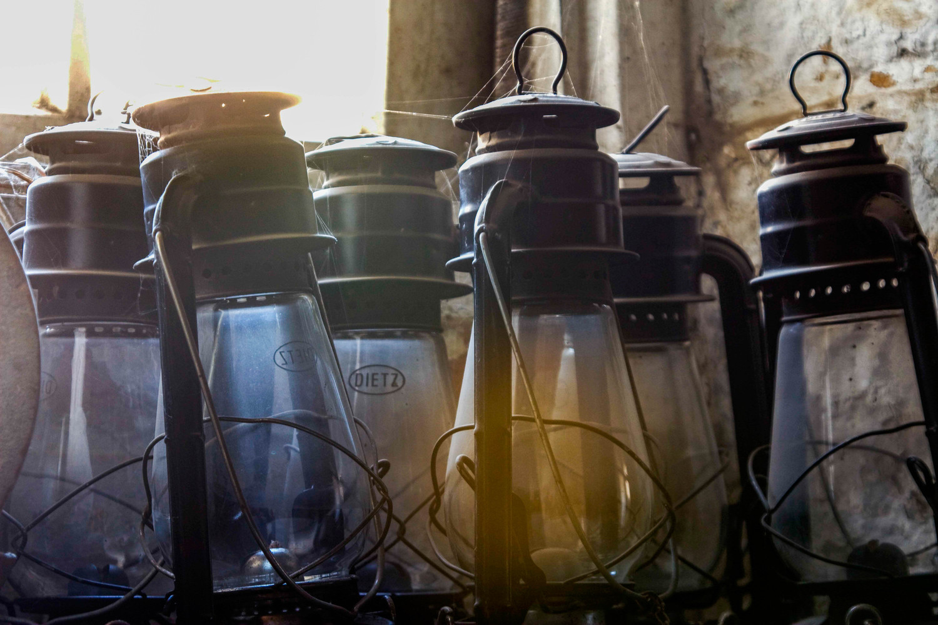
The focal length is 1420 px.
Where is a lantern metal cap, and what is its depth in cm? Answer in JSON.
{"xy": [216, 115], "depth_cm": 79.2}
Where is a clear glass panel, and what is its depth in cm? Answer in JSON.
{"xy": [272, 454], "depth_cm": 78.1}
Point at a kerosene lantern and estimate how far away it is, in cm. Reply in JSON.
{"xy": [675, 362], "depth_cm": 95.3}
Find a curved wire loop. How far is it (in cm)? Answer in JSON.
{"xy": [519, 50], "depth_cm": 89.0}
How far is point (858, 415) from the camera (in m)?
0.88
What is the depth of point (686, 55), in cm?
119.8
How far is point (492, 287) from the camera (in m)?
0.76
